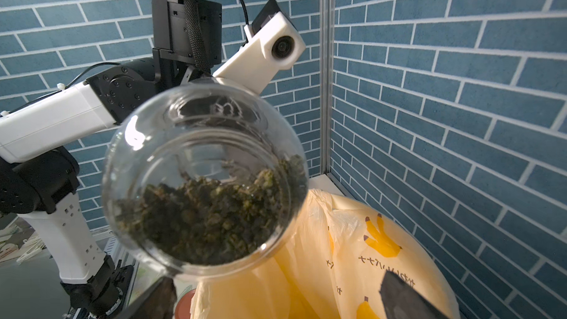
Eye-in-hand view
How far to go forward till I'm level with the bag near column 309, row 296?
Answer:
I'd say 167mm.
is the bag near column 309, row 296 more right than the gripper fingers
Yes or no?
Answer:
Yes.
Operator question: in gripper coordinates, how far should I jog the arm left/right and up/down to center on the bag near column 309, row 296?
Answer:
Shift 63mm to the right and 268mm down.
